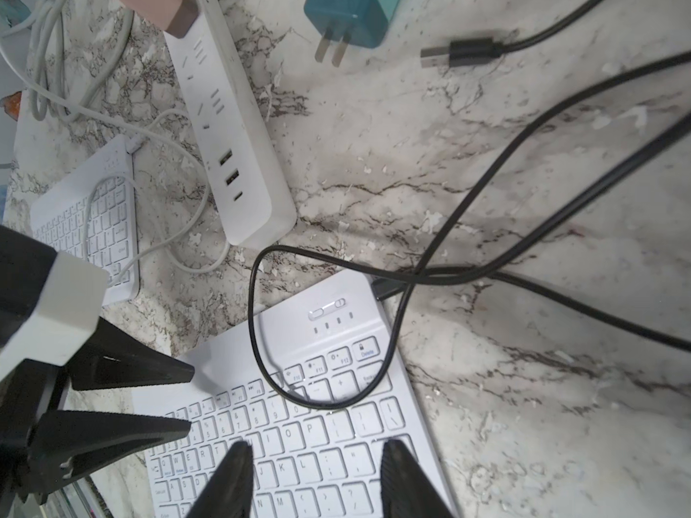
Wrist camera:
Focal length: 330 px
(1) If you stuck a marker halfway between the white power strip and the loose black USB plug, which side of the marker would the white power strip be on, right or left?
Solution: Left
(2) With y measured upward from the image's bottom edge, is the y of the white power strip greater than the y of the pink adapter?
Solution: No
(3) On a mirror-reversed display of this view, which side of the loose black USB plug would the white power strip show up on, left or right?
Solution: Right
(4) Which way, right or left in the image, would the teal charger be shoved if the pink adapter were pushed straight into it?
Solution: Right
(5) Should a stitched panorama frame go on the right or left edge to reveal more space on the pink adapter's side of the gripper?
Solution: Left
